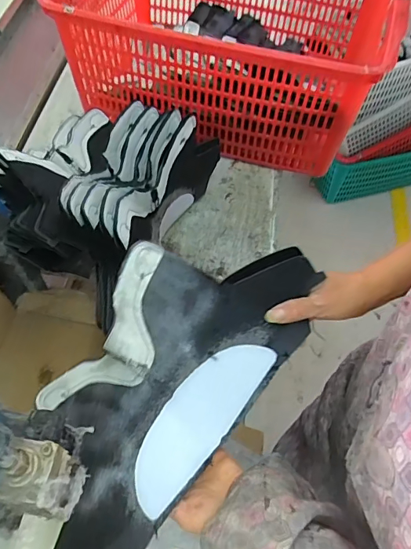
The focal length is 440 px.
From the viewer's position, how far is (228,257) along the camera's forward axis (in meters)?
0.73

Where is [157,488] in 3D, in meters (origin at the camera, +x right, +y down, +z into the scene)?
(-0.046, 0.204, 0.412)

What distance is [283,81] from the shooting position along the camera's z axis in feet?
2.23

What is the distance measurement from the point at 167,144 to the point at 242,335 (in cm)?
31.3

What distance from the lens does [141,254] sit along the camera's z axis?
1.509ft

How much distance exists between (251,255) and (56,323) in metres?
0.35

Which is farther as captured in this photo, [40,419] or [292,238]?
[292,238]

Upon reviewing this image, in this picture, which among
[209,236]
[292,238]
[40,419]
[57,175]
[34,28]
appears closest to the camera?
[40,419]

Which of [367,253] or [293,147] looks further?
[367,253]

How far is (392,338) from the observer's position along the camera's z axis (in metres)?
0.39

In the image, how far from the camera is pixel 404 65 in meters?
1.24

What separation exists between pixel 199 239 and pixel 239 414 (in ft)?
1.23

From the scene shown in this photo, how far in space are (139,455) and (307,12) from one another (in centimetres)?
94.3

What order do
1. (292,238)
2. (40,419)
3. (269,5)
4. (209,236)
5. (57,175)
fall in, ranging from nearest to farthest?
(40,419)
(57,175)
(209,236)
(269,5)
(292,238)

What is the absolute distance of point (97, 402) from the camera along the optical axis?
47.1 centimetres

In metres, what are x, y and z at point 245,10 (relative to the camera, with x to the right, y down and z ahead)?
(0.087, -0.570, 0.960)

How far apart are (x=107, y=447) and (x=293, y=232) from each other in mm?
1508

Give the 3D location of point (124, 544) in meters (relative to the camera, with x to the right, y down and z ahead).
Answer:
(-0.075, 0.248, 0.395)

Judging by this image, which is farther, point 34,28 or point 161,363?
point 34,28

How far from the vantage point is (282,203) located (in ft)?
5.75

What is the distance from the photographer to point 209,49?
2.144ft

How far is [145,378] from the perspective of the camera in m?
0.46

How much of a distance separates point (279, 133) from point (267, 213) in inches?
5.37
